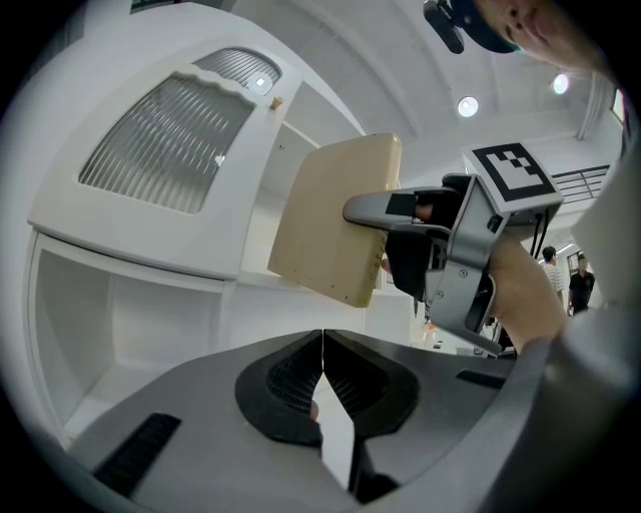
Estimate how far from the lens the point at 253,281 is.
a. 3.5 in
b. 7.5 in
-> b
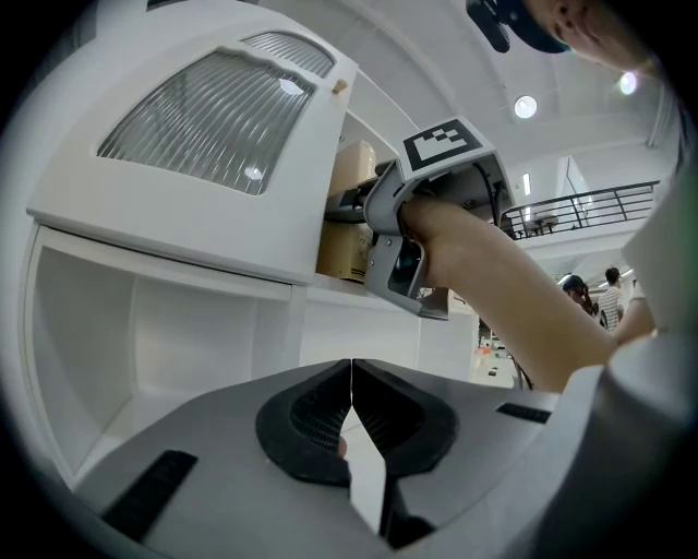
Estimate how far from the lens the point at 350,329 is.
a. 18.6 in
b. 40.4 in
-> a
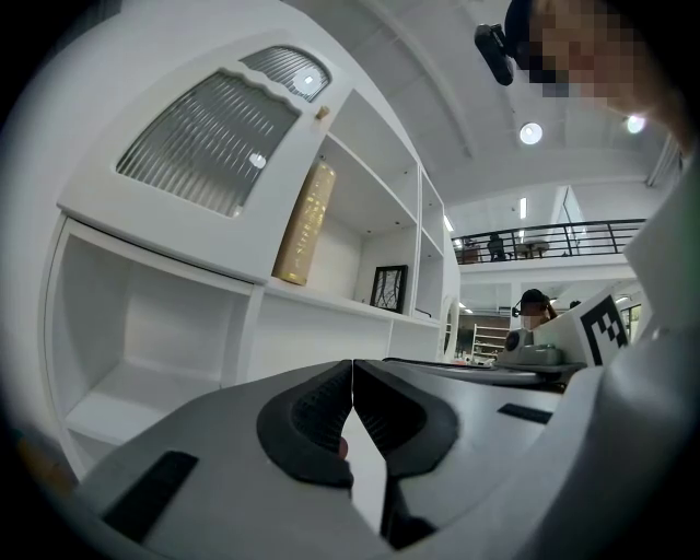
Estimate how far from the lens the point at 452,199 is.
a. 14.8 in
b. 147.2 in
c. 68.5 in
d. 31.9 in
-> b
